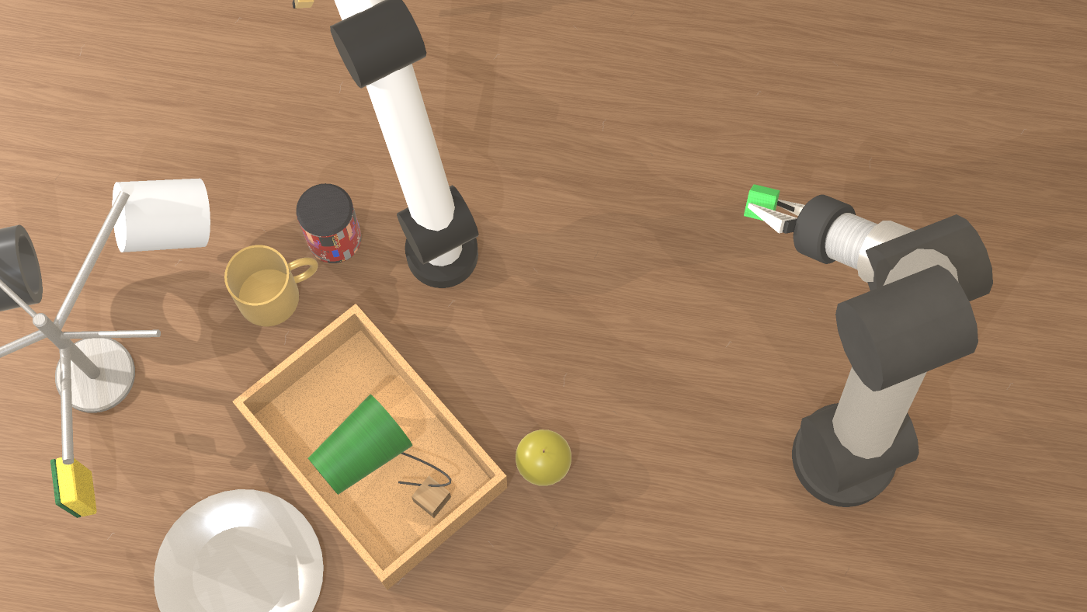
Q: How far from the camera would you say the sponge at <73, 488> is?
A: The sponge at <73, 488> sits 172 cm from the camera.
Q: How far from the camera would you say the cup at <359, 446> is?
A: The cup at <359, 446> sits 182 cm from the camera.
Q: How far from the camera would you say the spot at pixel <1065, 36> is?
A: The spot at pixel <1065, 36> sits 213 cm from the camera.
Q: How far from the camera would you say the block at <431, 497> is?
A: The block at <431, 497> sits 186 cm from the camera.
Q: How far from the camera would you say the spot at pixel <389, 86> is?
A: The spot at pixel <389, 86> sits 164 cm from the camera.
